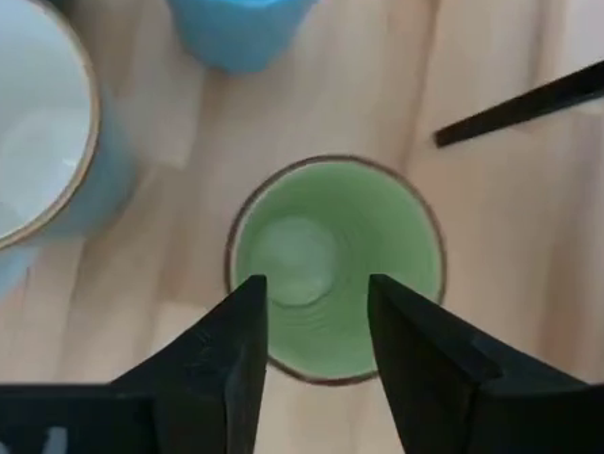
How far left or right of the fingertips is the green mug seen at x=337, y=267? [inches] The horizontal offset in the image from the tool tip to the green mug seen at x=337, y=267 is 1 inch right.
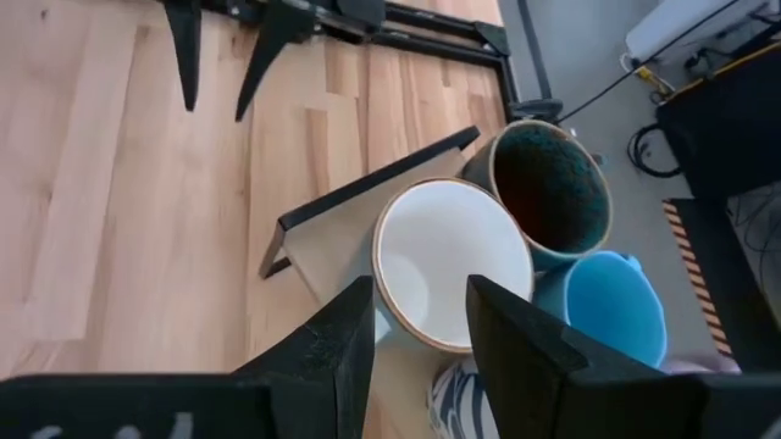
How far left or right of the fingertips is the blue mug seen at x=610, y=306? [inches] The horizontal offset in the image from the tool tip to the blue mug seen at x=610, y=306 is 6 inches right.
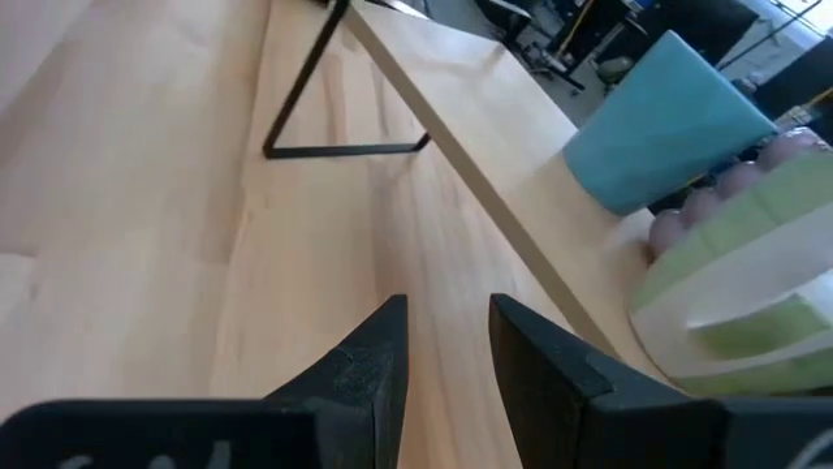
How far left or right of the fingertips is the blue mug? [inches] The horizontal offset in the image from the tool tip to the blue mug is 6 inches right.
